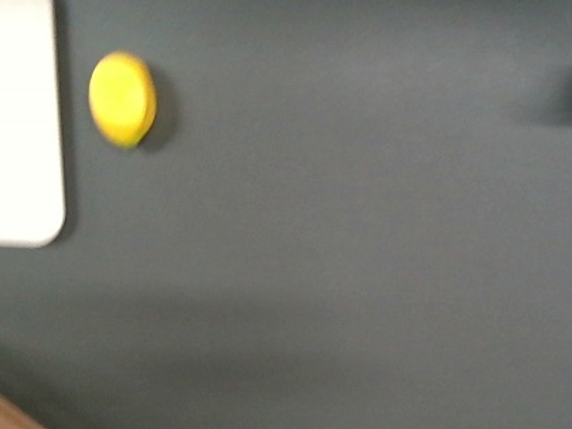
- sensor-to-spot at (41, 89) distance: 59 cm.
- distance camera to the spot at (54, 220): 60 cm.
- the spot at (30, 252) camera distance: 61 cm.
- depth at the spot at (378, 217): 57 cm.
- est. distance the spot at (54, 220) to the spot at (378, 217): 34 cm.
- camera depth of the spot at (47, 64): 59 cm.
- the spot at (77, 415) z distance from camera: 63 cm.
